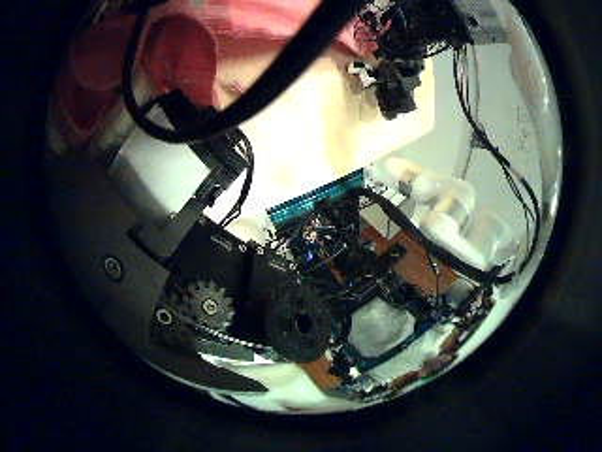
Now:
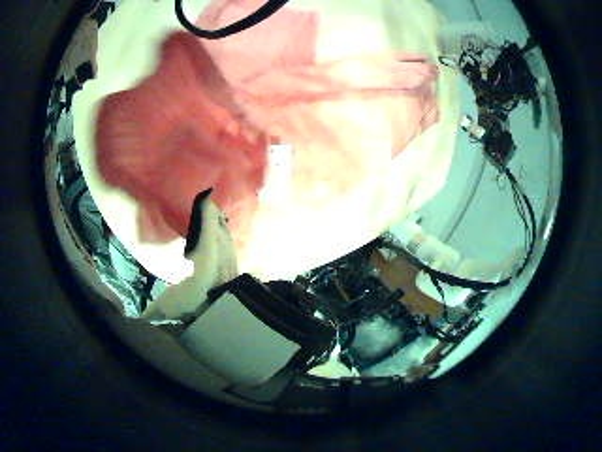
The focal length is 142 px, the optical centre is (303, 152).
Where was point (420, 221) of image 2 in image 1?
hidden
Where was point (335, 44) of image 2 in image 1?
out of view
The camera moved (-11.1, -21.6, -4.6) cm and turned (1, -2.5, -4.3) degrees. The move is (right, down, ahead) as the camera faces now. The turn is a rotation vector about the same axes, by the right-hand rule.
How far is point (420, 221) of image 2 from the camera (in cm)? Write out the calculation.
Same point in image 1: hidden, so can't triangulate
Depth by eye ≈ 103.7 cm
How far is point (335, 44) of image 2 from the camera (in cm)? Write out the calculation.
Same point in image 1: out of view, so can't triangulate
Depth by eye ≈ 17.5 cm
